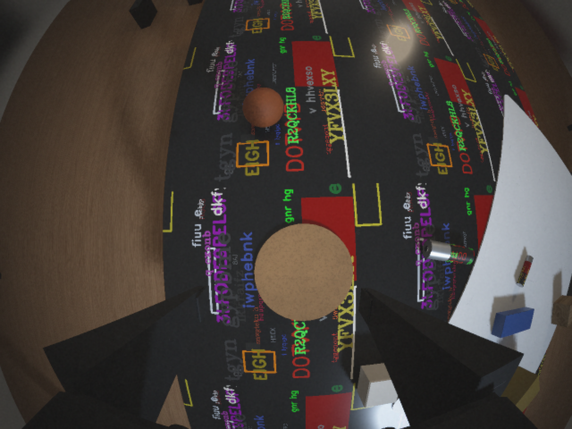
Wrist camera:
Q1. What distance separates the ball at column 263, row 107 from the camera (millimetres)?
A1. about 216 mm

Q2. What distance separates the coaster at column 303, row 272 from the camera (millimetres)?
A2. about 233 mm

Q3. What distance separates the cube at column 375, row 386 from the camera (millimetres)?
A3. about 183 mm

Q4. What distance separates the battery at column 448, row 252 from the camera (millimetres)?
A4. about 214 mm

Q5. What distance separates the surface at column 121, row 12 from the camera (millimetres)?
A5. about 1293 mm

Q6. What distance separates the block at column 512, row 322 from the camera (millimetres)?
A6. about 193 mm

